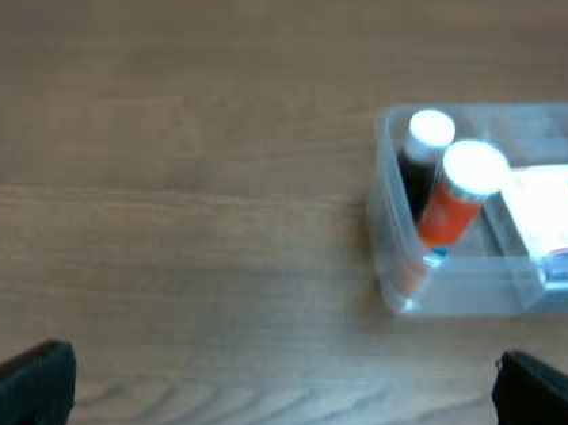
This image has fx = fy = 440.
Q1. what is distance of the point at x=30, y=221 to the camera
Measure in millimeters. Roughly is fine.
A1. roughly 356 millimeters

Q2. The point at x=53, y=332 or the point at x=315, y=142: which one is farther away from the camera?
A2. the point at x=315, y=142

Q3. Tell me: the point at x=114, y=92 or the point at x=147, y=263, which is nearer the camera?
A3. the point at x=147, y=263

